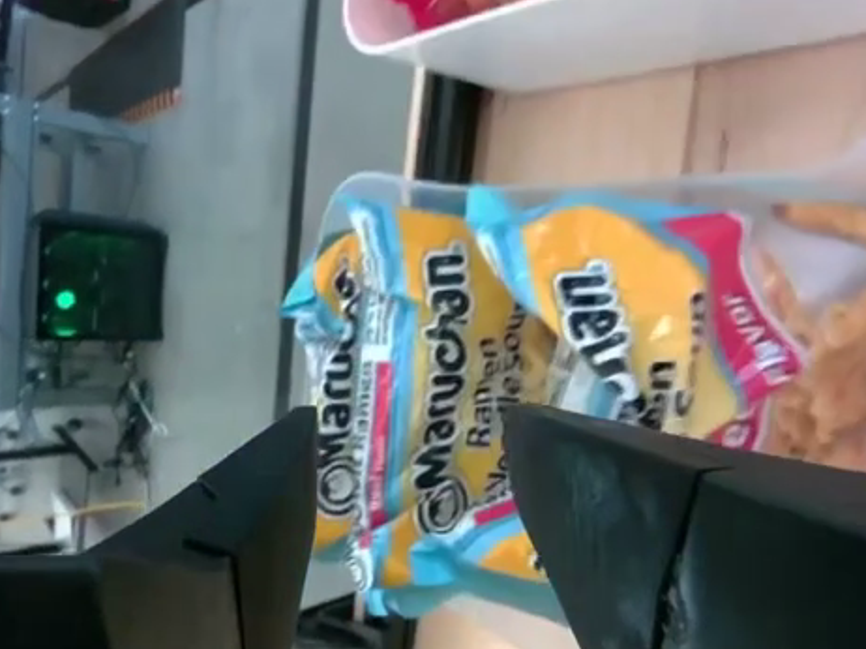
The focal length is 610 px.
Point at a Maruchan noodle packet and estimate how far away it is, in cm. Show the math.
Location: (319, 304)
Opposite edges: (319, 556), (321, 248)
Size in pixels = √((321 - 319)² + (556 - 248)²) = 308 px
Actual size ≈ 10.6 cm
Distance = focal length · actual size / size in pixels = 610 · 10.6 / 308 = 21.0 cm
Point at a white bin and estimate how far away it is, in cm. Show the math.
Location: (585, 32)
Opposite edges: (351, 38), (836, 38)
Size in pixels = 836 - 351 = 485 px
Actual size ≈ 15.5 cm
Distance = focal length · actual size / size in pixels = 610 · 15.5 / 485 = 19.5 cm
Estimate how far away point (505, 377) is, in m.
0.183
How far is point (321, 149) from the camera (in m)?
1.596
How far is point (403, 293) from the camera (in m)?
0.181
